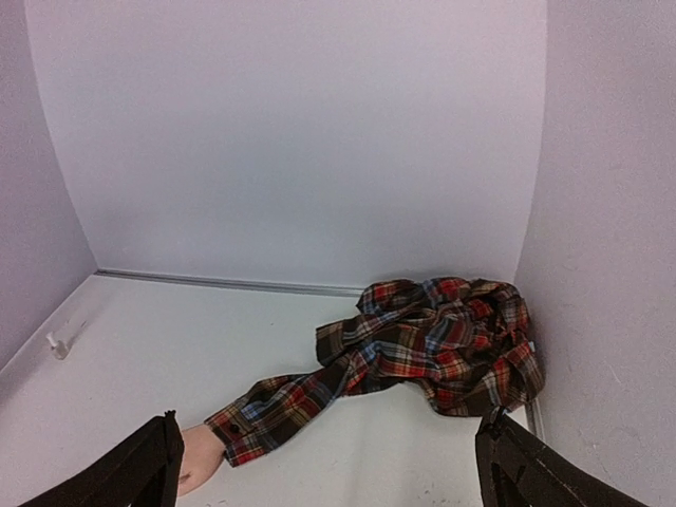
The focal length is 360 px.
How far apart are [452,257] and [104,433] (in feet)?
2.454

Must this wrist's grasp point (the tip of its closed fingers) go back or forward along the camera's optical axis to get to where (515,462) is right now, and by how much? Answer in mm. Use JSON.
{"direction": "back", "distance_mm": 19}

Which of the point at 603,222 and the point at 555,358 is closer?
the point at 603,222

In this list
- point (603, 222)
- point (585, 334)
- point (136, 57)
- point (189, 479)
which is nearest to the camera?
point (603, 222)

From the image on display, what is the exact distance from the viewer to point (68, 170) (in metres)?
0.805

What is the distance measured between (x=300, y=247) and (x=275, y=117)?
28.3cm

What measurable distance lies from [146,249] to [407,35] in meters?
0.803

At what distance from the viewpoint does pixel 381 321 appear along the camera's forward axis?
1.856 ft

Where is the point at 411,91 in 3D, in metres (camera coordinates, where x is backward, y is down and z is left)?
(-0.568, -0.277, -0.138)

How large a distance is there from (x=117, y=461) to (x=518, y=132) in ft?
2.228

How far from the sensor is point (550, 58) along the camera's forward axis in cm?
46.4

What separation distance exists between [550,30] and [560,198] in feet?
0.918

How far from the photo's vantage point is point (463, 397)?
1.614ft

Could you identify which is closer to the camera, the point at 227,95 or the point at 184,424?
the point at 184,424

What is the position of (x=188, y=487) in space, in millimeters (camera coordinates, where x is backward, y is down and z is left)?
(-408, 324, 197)

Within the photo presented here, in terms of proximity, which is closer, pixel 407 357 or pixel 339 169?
pixel 407 357

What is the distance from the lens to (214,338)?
68.3 cm

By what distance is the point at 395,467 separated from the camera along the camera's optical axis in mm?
437

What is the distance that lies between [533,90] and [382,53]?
0.268m

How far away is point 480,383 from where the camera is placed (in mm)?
495

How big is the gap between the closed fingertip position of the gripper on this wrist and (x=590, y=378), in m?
0.422

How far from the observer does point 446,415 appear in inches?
18.68

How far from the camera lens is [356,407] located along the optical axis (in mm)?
530

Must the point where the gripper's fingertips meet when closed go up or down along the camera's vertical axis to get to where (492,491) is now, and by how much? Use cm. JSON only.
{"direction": "down", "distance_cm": 1.8}

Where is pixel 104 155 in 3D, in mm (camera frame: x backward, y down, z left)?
(-758, -242, 558)

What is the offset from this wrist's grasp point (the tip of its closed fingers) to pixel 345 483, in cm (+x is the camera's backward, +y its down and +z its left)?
(-33.1, 25.7, -1.9)

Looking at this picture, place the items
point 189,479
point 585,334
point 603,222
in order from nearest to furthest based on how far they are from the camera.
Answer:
point 603,222, point 585,334, point 189,479
